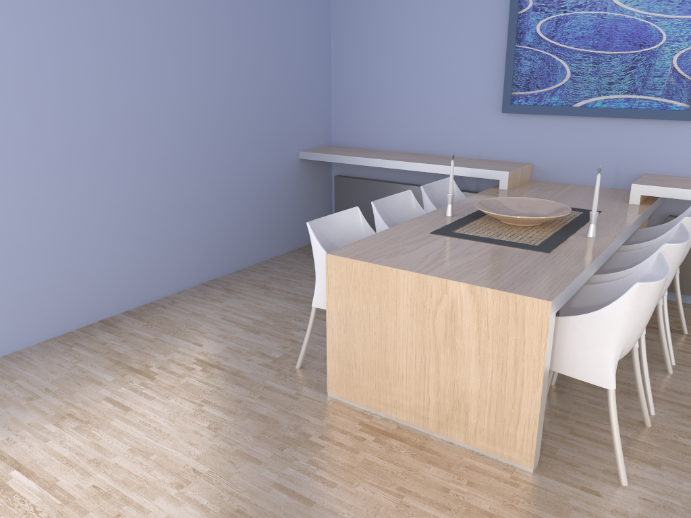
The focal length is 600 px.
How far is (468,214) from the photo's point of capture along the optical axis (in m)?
3.35

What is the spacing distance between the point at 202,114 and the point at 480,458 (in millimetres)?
2914

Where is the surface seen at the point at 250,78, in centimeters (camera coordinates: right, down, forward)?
(-70, -134, 443)

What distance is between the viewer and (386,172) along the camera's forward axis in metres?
5.12

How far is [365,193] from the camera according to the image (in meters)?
5.20

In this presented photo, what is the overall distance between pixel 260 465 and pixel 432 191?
7.48 ft

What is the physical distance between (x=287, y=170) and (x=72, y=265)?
1973 mm

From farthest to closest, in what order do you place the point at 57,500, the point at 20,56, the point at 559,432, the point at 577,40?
the point at 577,40, the point at 20,56, the point at 559,432, the point at 57,500

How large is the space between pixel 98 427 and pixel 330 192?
330 cm

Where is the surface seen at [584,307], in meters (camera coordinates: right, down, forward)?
(1.06, 0.22, 2.65)

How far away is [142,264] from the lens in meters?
3.93

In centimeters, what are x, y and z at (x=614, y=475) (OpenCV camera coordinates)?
(104, 84, 232)

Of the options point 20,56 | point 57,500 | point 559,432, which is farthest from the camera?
point 20,56

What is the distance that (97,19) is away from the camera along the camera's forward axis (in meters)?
3.39

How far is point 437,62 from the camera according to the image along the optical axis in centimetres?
461

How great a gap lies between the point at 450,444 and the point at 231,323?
170cm

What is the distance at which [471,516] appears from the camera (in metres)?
2.11

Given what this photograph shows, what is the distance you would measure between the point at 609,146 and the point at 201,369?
301 centimetres

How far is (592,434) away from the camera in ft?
8.46

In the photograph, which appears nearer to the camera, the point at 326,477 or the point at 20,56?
the point at 326,477

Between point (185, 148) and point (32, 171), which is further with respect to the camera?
point (185, 148)

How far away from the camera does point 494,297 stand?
2.24 metres

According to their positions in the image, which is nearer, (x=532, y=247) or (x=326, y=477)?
(x=326, y=477)
